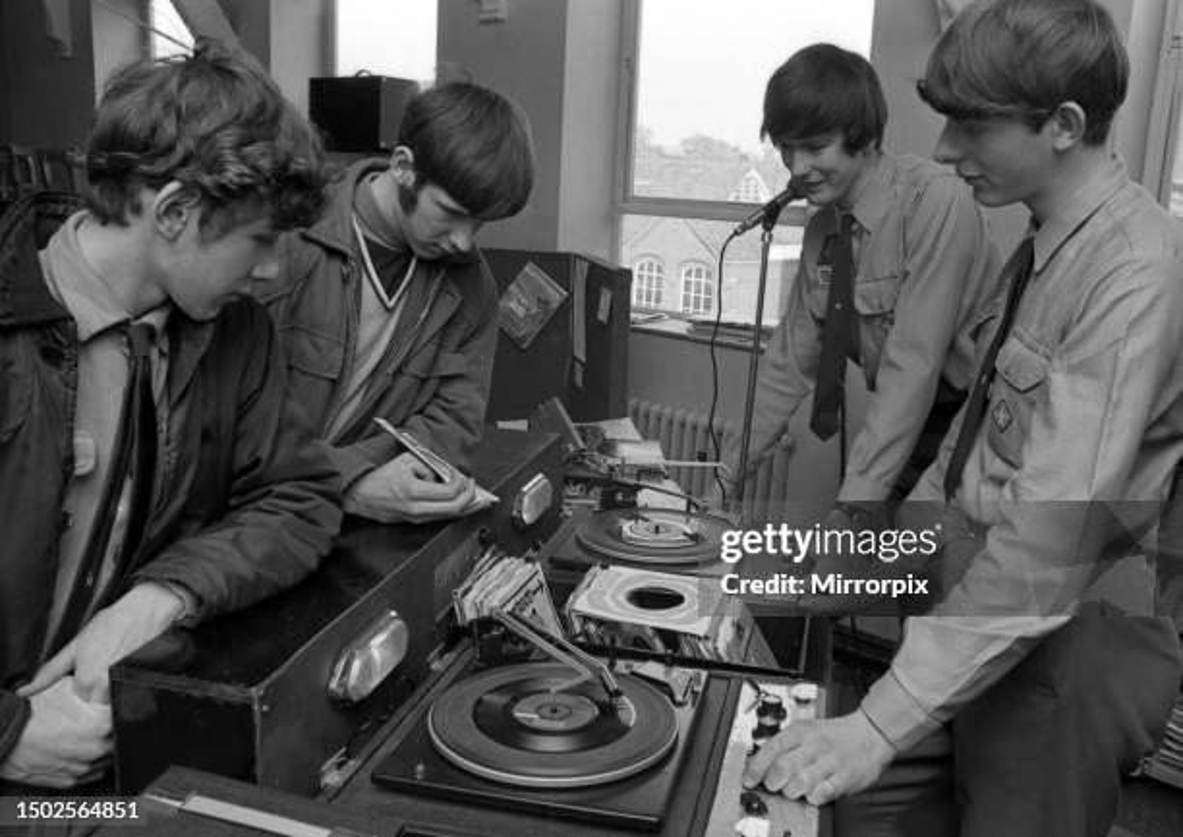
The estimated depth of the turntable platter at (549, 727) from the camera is 6 feet.
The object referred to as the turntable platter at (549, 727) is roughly 1 foot long.
